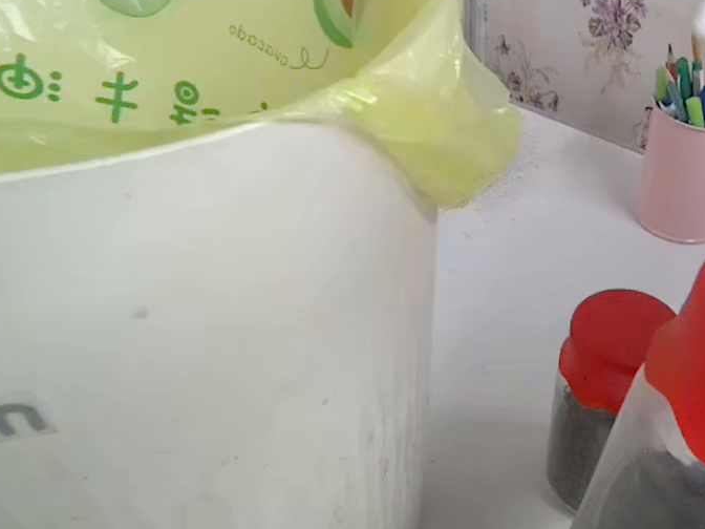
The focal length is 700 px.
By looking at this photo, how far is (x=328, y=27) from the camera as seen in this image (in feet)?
1.183

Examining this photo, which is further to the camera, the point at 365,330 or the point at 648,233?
the point at 648,233

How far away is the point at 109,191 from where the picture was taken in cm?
18.5

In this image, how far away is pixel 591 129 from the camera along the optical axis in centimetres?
88.8

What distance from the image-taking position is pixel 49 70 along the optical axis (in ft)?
1.297

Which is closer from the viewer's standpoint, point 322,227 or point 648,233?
point 322,227

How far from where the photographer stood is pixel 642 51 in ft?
2.588

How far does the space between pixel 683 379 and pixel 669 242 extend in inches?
20.23

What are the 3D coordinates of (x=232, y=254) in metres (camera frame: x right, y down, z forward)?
(-0.028, -0.002, 0.208)

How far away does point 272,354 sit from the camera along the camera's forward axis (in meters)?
0.235

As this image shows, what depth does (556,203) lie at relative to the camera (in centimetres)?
68.7

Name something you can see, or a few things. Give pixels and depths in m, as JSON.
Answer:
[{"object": "cream bin", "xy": [91, 374], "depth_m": 0.216}, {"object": "pink pen cup", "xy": [690, 186], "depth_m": 0.583}]

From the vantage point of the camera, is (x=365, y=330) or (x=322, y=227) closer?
(x=322, y=227)

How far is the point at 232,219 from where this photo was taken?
20.3 cm

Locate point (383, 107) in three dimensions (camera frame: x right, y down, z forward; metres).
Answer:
(0.011, -0.042, 0.212)

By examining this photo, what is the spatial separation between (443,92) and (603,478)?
128mm

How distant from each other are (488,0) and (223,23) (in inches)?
24.14

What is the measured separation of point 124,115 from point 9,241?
23.5 cm
